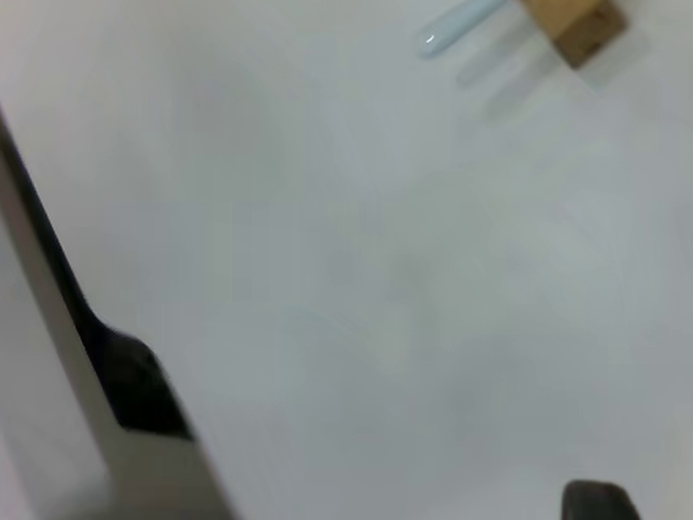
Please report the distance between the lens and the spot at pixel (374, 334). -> The depth is 18.2 inches.
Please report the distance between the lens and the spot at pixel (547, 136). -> The depth is 17.3 inches.
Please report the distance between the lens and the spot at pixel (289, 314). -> The depth is 19.5 inches.
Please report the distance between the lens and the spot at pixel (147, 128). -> The depth is 23.3 inches.
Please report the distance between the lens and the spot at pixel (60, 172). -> The depth is 24.6 inches.
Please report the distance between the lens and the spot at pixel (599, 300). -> The depth is 15.9 inches.
